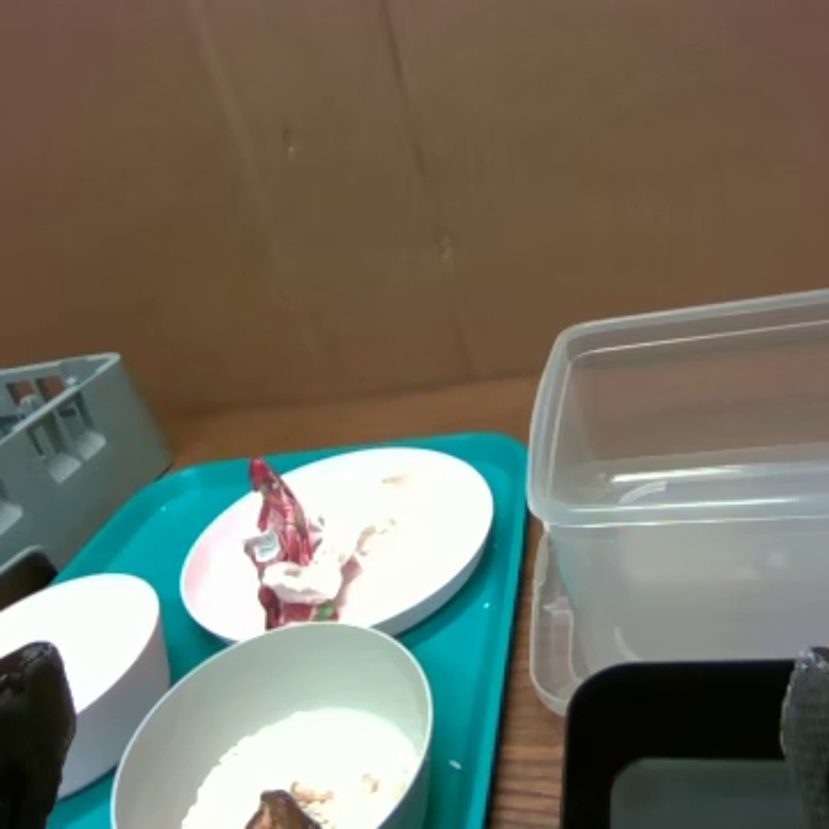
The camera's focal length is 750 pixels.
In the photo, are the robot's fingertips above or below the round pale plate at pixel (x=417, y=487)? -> Below
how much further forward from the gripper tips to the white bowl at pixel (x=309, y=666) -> ~18.6 cm
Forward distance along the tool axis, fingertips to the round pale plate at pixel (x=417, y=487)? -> ~34.8 cm
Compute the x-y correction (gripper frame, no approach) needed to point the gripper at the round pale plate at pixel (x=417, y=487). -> Left by 0.7 cm, down by 17.4 cm
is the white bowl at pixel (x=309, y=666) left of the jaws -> Yes
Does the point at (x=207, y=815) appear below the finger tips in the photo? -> Yes
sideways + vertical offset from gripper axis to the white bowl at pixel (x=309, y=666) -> Left by 5.3 cm, down by 17.3 cm
